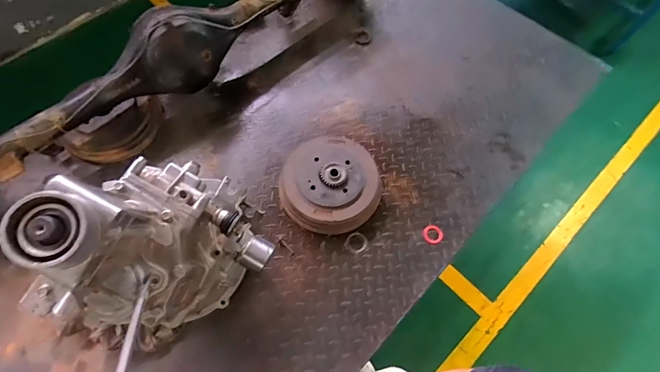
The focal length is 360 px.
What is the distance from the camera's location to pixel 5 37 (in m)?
2.009

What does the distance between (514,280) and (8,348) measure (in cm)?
165.2

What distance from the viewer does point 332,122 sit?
1.080 m

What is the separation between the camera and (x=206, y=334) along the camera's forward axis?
2.579 ft

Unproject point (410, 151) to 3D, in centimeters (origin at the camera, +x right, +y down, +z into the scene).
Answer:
(22.8, -9.8, 101.2)

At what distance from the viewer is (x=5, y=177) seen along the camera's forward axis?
2.771ft

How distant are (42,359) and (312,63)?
1.017 metres

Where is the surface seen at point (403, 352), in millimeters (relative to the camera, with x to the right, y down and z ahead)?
(300, 683, 1469)

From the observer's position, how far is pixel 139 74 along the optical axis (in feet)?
2.957

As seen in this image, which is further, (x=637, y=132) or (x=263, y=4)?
(x=637, y=132)

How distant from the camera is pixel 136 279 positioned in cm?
44.0

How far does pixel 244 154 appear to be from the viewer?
96.9 cm

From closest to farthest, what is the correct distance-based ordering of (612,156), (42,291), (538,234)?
(42,291), (538,234), (612,156)

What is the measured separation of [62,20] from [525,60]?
99.68 inches

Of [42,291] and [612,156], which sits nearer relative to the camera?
[42,291]

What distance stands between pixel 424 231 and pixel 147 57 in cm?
81.9

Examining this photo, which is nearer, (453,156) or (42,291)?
(42,291)

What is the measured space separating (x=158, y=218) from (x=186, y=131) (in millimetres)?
662

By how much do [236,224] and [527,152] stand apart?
89.4 cm

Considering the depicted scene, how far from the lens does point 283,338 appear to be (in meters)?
0.790

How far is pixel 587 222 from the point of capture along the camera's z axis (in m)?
1.602

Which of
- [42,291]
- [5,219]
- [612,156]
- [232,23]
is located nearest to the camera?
[5,219]

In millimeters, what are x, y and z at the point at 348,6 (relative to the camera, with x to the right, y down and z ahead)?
(68, -664, 1330)
